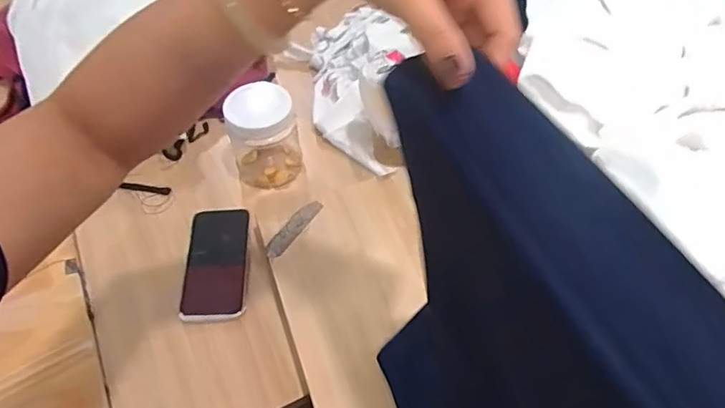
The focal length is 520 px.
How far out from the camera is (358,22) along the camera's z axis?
97.7 cm

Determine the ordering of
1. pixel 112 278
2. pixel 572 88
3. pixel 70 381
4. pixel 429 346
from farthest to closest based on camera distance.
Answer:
pixel 572 88 → pixel 112 278 → pixel 70 381 → pixel 429 346

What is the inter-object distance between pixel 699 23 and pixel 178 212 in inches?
34.86

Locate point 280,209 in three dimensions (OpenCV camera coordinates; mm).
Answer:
(-115, 8, 733)

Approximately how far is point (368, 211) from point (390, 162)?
5.45 inches

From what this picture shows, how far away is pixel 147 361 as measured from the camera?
0.594 meters

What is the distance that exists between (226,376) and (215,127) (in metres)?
0.405

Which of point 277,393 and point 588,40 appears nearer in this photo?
point 277,393

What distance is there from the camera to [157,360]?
0.595 meters

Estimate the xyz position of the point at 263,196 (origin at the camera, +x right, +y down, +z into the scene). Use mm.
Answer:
(-144, -11, 755)

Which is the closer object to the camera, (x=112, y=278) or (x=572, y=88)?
(x=112, y=278)

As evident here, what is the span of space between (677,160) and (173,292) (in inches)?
26.00

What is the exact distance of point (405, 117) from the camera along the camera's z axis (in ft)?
0.952

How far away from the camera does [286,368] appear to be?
0.593 meters

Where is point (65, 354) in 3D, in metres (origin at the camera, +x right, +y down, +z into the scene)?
(-0.336, 0.171, 0.590)

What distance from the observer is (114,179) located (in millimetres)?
360

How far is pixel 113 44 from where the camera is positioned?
34.2 cm

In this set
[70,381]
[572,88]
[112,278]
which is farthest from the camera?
[572,88]

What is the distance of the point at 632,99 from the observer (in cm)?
71.3

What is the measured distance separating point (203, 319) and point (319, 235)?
0.564 ft

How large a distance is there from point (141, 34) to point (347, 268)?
15.13 inches

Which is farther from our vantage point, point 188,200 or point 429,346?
point 188,200

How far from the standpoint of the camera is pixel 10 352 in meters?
0.584
